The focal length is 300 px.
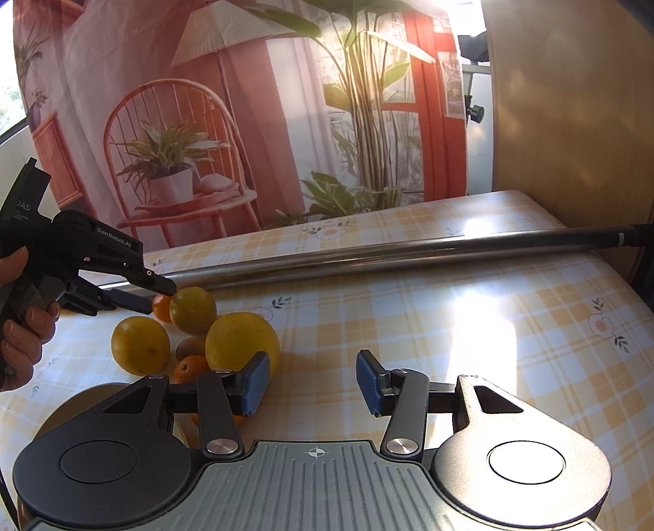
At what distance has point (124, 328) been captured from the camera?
0.23 metres

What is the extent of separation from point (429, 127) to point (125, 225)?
0.86 metres

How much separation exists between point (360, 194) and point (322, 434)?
584 mm

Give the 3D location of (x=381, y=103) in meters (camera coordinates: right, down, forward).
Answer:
(0.138, -0.372, 0.532)

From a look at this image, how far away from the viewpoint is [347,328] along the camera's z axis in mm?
256

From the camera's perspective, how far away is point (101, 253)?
20.3 cm

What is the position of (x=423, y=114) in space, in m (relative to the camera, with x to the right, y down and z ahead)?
(0.226, -0.357, 0.532)

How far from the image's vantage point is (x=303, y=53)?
19.03 inches

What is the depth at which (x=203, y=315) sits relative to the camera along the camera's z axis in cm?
26.8

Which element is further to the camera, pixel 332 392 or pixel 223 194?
pixel 223 194

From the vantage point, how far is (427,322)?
0.792ft

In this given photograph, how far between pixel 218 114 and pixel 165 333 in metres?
0.55

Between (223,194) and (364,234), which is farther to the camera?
(223,194)

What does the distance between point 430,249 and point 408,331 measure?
0.09 meters

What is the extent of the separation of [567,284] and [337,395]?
253 mm

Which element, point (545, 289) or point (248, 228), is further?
point (248, 228)

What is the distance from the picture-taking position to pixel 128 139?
0.62m

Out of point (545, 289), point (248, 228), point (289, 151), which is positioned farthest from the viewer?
point (248, 228)

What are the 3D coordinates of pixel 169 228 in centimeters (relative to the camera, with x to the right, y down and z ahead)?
(-40.9, -16.3, 78.9)

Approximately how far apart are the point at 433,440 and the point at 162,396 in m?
0.15

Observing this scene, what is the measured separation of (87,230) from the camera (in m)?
0.18

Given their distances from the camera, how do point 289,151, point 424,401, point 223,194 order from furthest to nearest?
point 223,194, point 289,151, point 424,401

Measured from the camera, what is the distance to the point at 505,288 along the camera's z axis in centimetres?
24.8
